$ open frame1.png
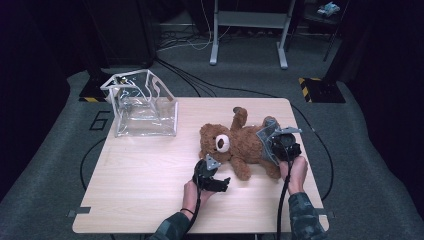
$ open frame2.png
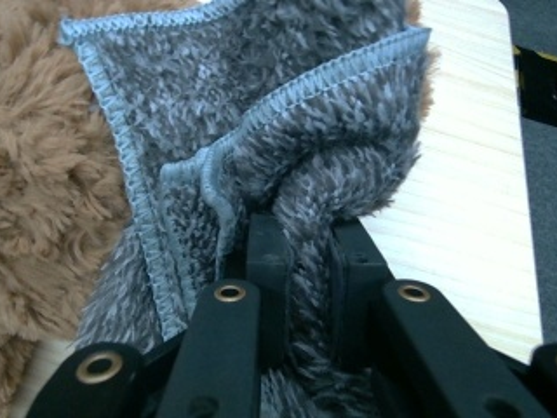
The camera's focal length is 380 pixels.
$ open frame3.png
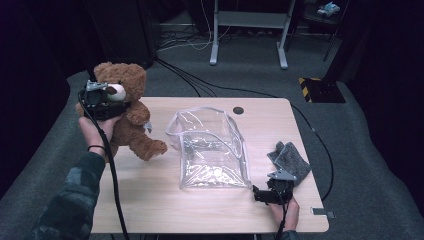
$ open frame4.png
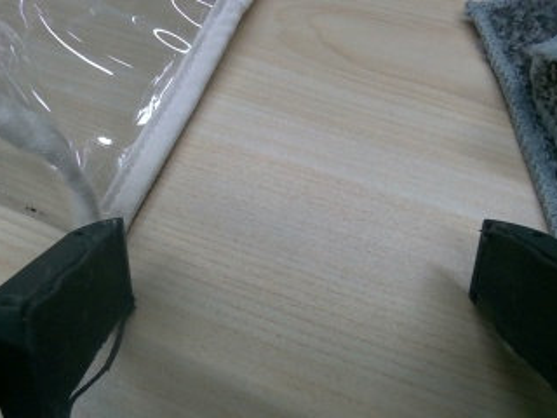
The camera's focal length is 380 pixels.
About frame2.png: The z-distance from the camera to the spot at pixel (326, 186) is 87 mm.
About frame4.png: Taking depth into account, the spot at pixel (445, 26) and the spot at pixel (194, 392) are 155 mm apart.
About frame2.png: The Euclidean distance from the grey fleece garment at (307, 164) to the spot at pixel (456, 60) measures 272 mm.
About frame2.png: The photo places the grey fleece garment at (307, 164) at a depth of 88 mm.
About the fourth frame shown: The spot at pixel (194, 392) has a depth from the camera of 89 mm.
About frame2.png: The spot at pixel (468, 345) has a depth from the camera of 58 mm.
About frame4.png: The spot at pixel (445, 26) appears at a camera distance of 149 mm.
